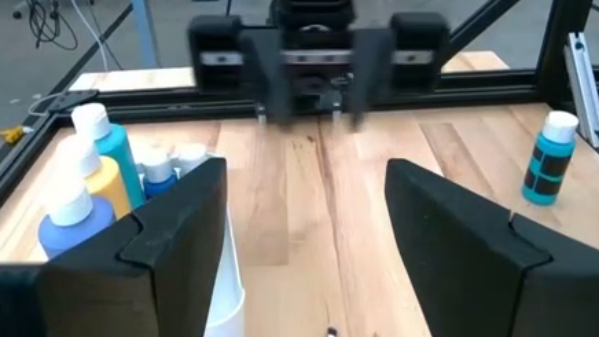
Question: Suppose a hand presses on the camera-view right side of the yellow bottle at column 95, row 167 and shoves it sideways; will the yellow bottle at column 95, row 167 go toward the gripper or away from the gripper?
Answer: Away from the gripper.

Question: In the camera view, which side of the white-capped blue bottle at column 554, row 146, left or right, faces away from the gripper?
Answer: Right.

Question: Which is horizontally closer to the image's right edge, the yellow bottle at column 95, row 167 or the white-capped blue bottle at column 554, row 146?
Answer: The white-capped blue bottle.

